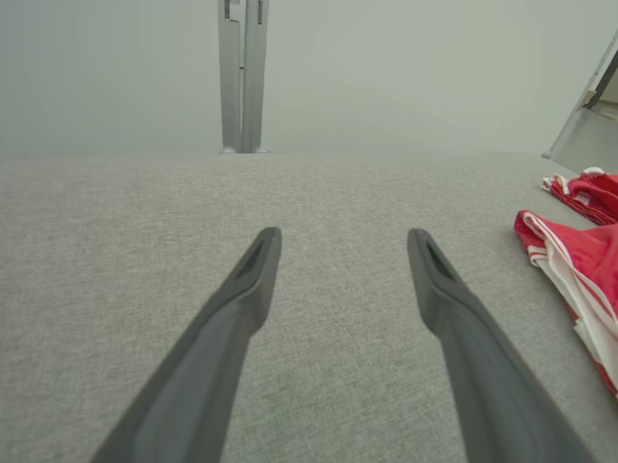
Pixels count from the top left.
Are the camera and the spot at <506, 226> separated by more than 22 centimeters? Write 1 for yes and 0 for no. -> 1
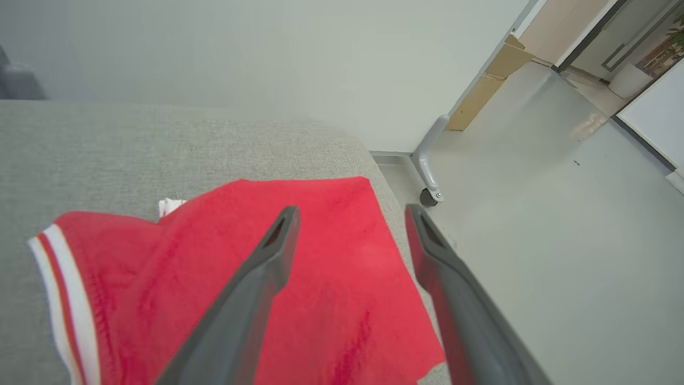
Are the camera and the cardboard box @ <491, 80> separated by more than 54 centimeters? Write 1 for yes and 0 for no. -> 1
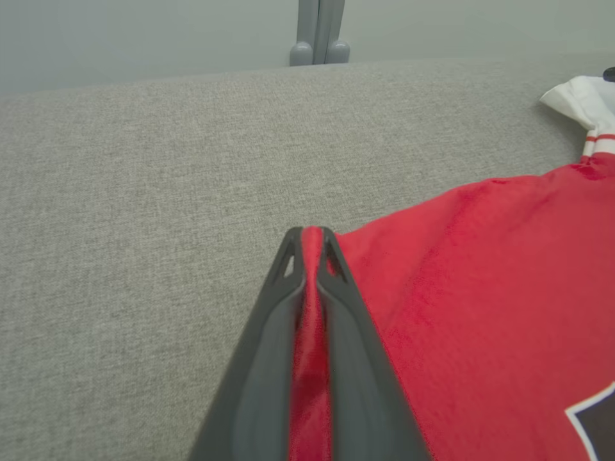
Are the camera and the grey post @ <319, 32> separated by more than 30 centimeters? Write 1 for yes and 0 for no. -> 1
